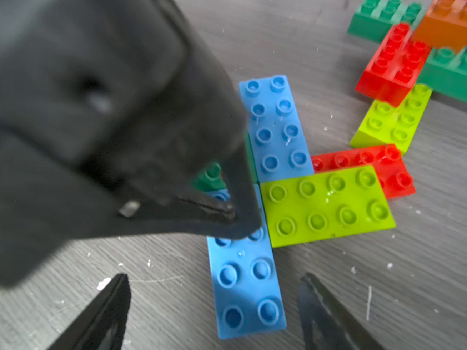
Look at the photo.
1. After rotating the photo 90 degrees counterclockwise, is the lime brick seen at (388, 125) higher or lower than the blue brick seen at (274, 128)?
higher
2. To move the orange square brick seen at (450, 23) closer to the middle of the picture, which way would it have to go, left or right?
left
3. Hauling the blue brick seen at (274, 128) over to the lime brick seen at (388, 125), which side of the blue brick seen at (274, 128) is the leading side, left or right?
right
